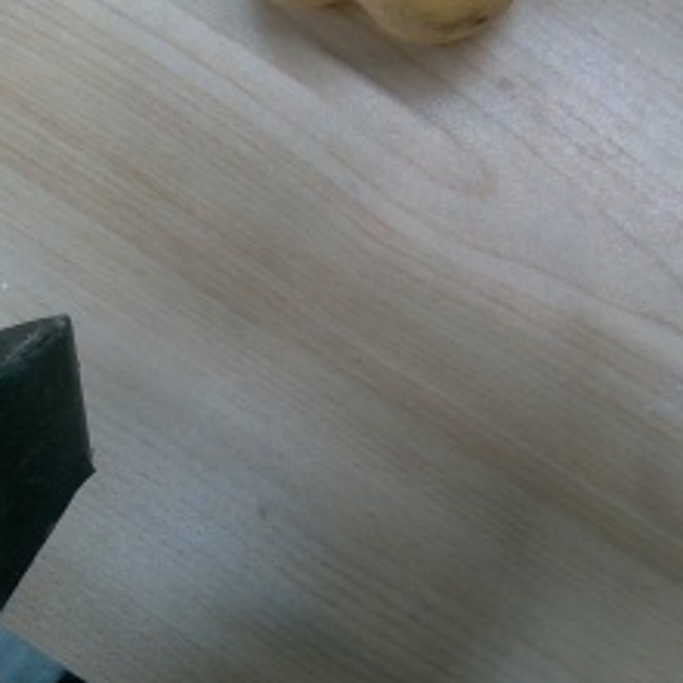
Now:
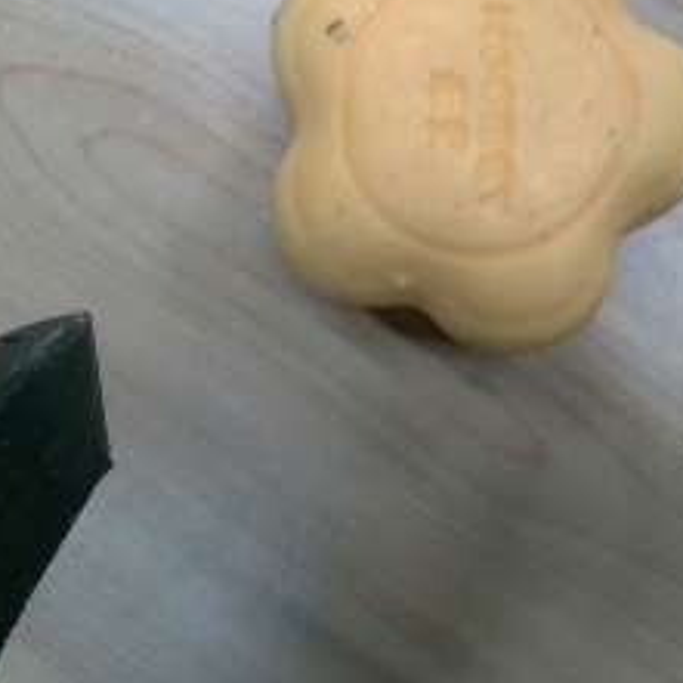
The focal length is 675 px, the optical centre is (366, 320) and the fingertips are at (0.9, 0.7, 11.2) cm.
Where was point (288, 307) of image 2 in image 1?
[226, 41]
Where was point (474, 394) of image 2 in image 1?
[420, 123]
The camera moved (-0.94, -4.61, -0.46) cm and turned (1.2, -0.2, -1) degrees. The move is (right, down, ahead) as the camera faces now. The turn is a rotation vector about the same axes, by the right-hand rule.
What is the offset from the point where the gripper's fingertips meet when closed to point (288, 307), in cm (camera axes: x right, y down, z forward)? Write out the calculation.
In image 1: (226, 41)
Lens distortion: small
Corrected for the turn = (226, 41) rotated by (-1.2, 0.2, 1) degrees = (234, 55)
Parallax in y = 55 - 307 = -252 px
Pixels from centre = 55 - 320 = -265 px
Depth = (focal length · move down - pixels from centre · move ahead) / parallax = (675 · (-4.61) - (-265) · (-0.46)) / (-252) = (-3111.75 - 121.9) / (-252) = -3233.65 / (-252) = 12.8 cm
Right of the camera = (x - centre x) · depth / focal length = (288 - 366) · 12.8 / 675 = -1.5 cm
Down from the camera = (y - centre y) · depth / focal length = (307 - 320) · 12.8 / 675 = -0.2 cm
From the fingertips = (right, down, depth) - fingertips = (-1.5, -0.2, 12.8) - (0.9, 0.7, 11.2) = (-2.4, -0.9, 1.6) cm
If I closed now, would that point be between the fingertips? no
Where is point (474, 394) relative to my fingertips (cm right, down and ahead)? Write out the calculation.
In image 1: (420, 123)
Lens distortion: small
Corrected for the turn = (420, 123) rotated by (-1.2, 0.2, 1) degrees = (425, 139)
Parallax in y = 139 - 394 = -255 px
Pixels from centre = 139 - 320 = -181 px
Depth = (focal length · move down - pixels from centre · move ahead) / parallax = (675 · (-4.61) - (-181) · (-0.46)) / (-255) = (-3111.75 - 83.26) / (-255) = -3195.01 / (-255) = 12.5 cm
Right of the camera = (x - centre x) · depth / focal length = (474 - 366) · 12.5 / 675 = 2.0 cm
Down from the camera = (y - centre y) · depth / focal length = (394 - 320) · 12.5 / 675 = 1.4 cm
From the fingertips = (right, down, depth) - fingertips = (2.0, 1.4, 12.5) - (0.9, 0.7, 11.2) = (1.1, 0.7, 1.3) cm
If I closed now, would that point be between the fingertips? maybe
